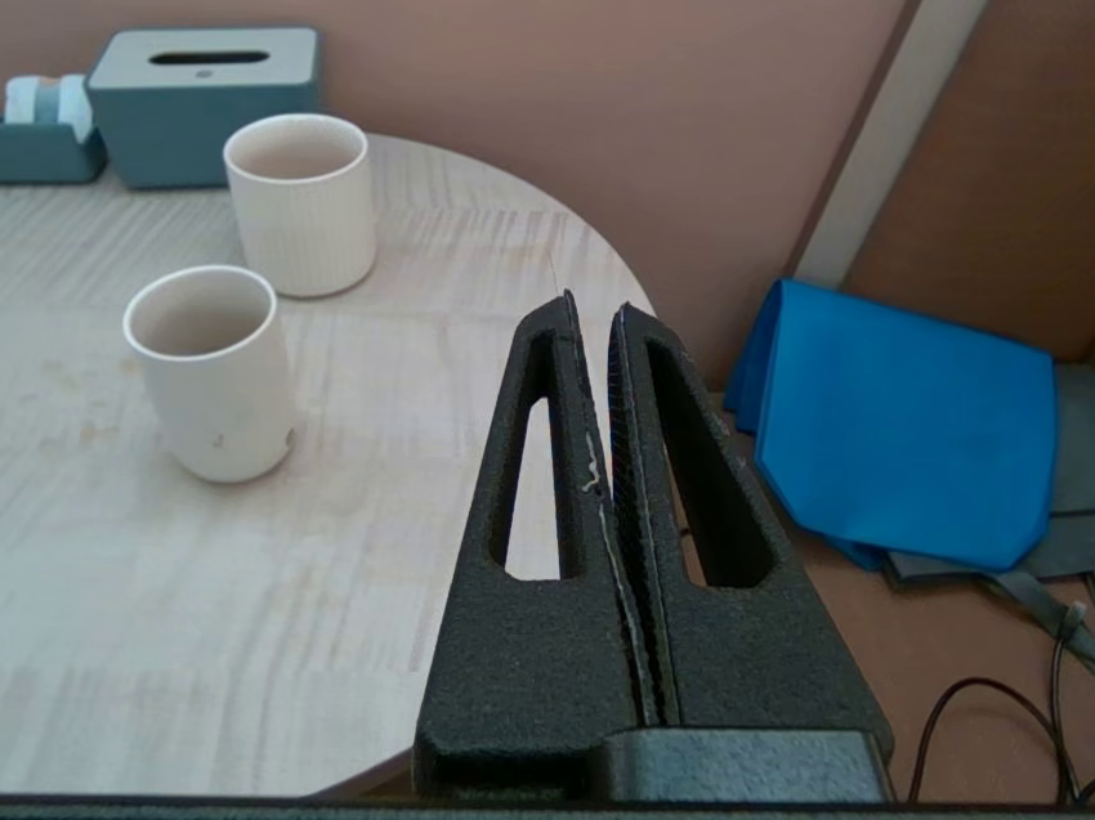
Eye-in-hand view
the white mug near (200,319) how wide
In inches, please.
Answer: 2.6 in
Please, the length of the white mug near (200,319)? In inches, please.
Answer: 4.6 in
